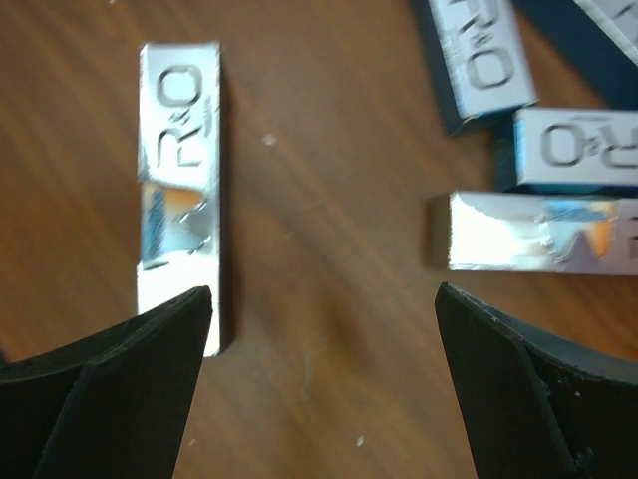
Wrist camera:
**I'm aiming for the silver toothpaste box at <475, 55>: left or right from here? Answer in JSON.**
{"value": "right"}

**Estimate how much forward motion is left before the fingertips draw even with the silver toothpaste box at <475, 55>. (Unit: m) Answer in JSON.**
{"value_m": 0.160}

